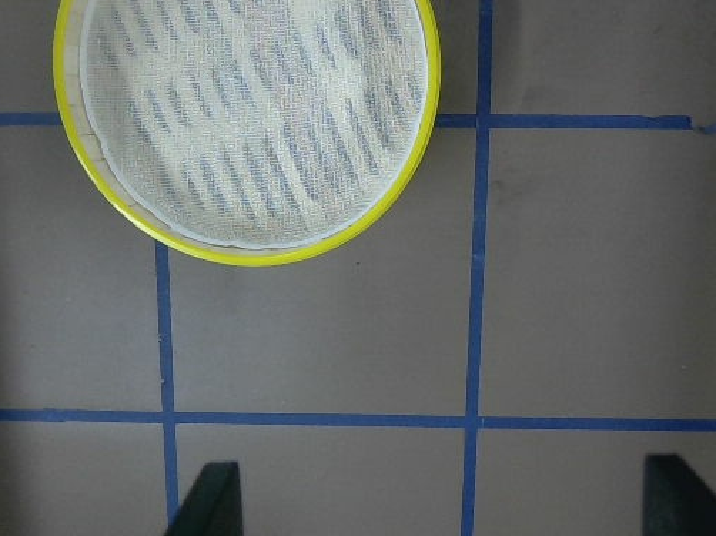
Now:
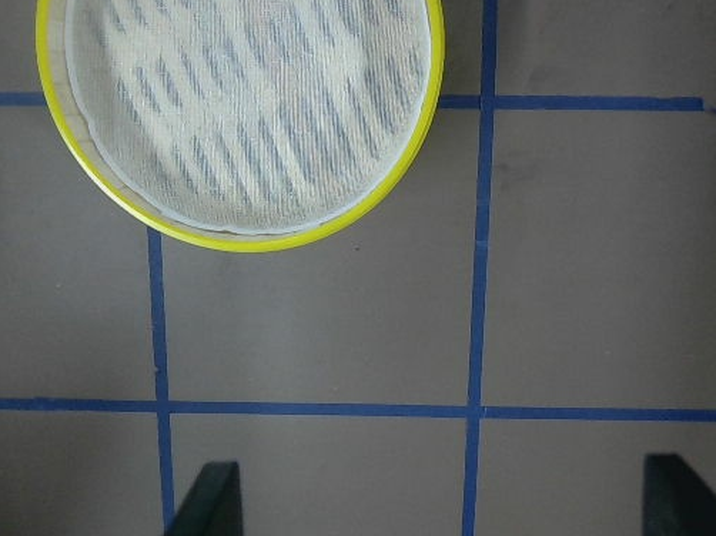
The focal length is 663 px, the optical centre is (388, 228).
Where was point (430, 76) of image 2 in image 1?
[427, 97]
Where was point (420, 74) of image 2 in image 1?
[417, 96]
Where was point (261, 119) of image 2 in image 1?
[266, 138]
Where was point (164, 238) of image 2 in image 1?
[172, 252]
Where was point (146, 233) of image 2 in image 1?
[153, 247]
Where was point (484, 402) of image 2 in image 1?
[481, 413]
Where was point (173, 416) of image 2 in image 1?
[178, 427]
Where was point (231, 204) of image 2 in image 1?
[237, 220]
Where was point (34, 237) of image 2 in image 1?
[46, 252]
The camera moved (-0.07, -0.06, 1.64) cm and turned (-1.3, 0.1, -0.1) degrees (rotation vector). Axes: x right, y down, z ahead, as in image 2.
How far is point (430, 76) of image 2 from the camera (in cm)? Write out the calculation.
Same point in image 1: (427, 97)
Lens distortion: small
With the camera's turn undone = (427, 97) rotated by (1.3, -0.1, 0.1) degrees = (426, 81)
Shift in y = 81 - 76 = 5 px, too small to triangulate
Estimated depth ~ 36.6 cm
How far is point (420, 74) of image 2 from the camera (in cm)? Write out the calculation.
Same point in image 1: (417, 96)
Lens distortion: small
With the camera's turn undone = (417, 96) rotated by (1.3, -0.1, 0.1) degrees = (416, 80)
Shift in y = 80 - 74 = 6 px, too small to triangulate
Estimated depth ~ 37.8 cm
